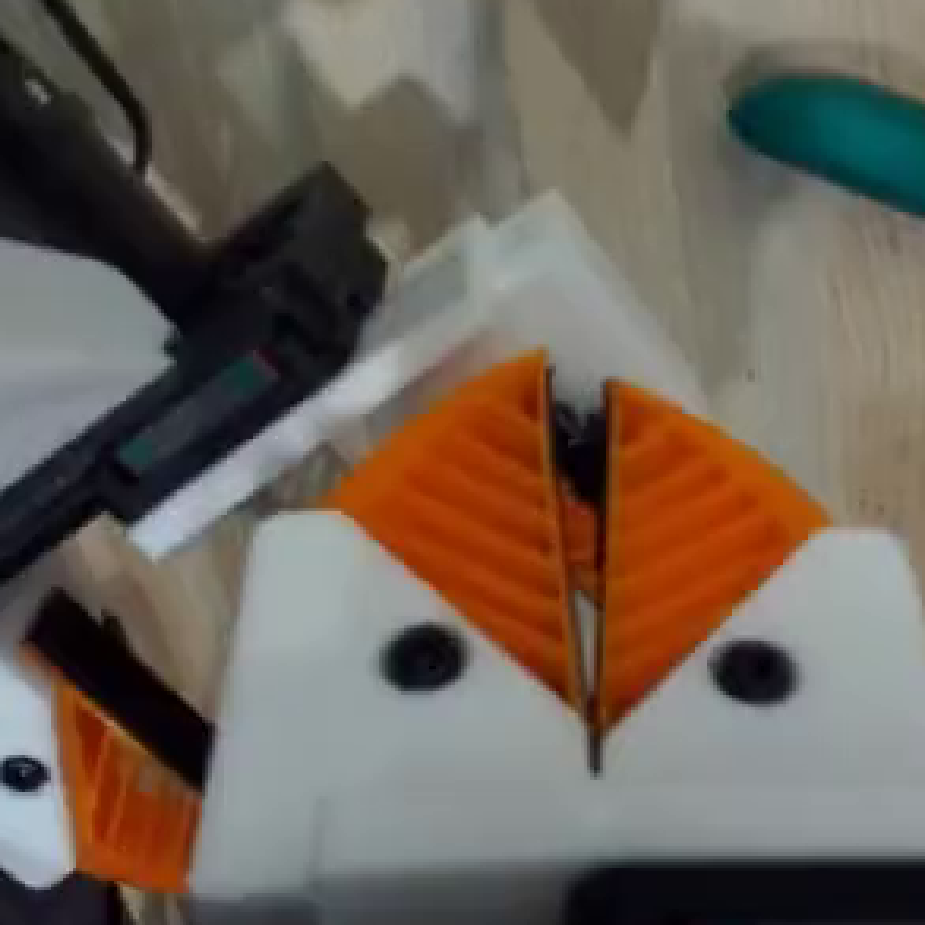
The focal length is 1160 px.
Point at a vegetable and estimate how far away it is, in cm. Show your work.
Position in the image: (872, 143)
Opposite edges: (854, 195), (896, 89)
Apparent size = √((896 − 854)² + (195 − 89)²) = 114 px
Real size ≈ 3.2 cm
Distance = focal length × real size ÷ apparent size = 1160 × 3.2 ÷ 114 = 32.6 cm
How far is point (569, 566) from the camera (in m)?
0.16
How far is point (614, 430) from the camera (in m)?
0.18
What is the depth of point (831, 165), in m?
0.34
